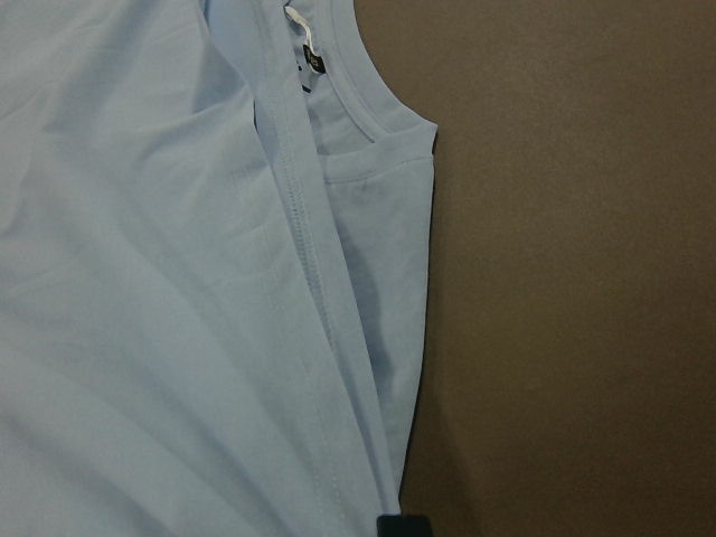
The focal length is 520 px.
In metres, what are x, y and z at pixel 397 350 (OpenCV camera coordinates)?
(0.015, 0.033, 0.204)

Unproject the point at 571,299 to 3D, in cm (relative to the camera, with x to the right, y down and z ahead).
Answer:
(7.8, 1.2, 19.1)

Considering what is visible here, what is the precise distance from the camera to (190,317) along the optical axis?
9.71 inches

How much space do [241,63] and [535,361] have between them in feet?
0.826

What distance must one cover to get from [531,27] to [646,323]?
0.523 ft

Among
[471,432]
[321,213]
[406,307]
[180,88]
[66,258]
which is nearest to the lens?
[471,432]

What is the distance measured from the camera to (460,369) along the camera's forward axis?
19.3cm

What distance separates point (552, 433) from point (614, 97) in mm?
145

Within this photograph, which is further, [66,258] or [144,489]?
[66,258]

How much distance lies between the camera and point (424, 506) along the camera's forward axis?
6.95 inches

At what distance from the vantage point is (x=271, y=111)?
29.2 cm

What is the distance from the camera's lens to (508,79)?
24.7cm

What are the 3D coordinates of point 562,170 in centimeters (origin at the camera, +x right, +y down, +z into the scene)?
(8.4, -4.0, 21.5)

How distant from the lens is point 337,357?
212mm

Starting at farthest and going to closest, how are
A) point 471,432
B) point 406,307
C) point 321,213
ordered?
point 321,213 > point 406,307 > point 471,432

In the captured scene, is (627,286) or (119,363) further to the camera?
(119,363)

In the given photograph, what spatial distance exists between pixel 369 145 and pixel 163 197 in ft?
0.400

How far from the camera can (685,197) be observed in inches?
7.59

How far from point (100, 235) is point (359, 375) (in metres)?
0.184

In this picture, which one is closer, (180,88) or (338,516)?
(338,516)

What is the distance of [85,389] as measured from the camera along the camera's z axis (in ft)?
0.817

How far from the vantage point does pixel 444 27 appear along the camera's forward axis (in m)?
0.278

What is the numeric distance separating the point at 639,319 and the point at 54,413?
258mm
